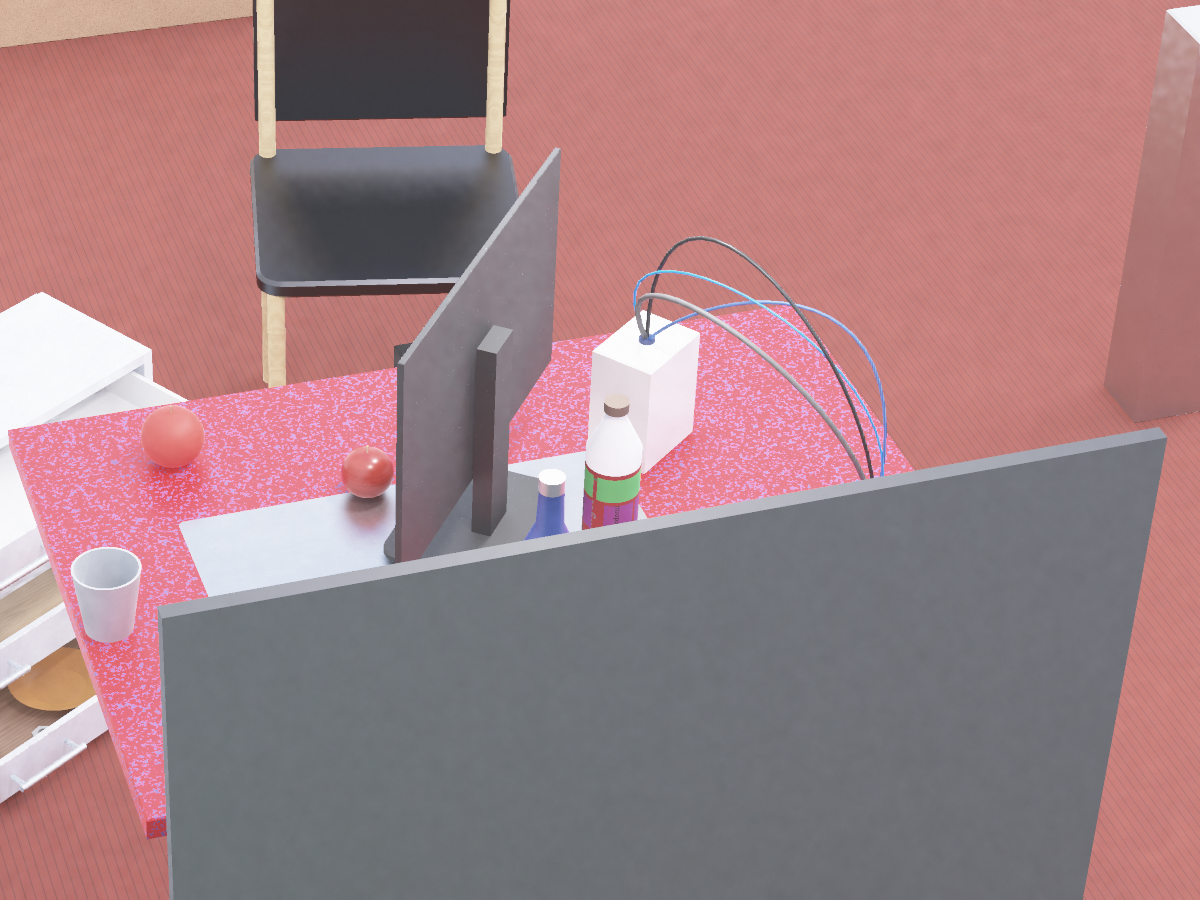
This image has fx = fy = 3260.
For this photo, is the monitor located at (477, 389) or the spot at (19, 389) closer to the camera?
the monitor located at (477, 389)

How far away from the viewer does the bottle located at (612, 468) sit?
roughly 3.88 meters

how far the cup located at (107, 592) from the spot at (397, 499)
roughly 0.36 meters

If I drew a straight line from the bottle located at (612, 468) to the monitor located at (477, 389), how long would it be?
roughly 0.19 meters

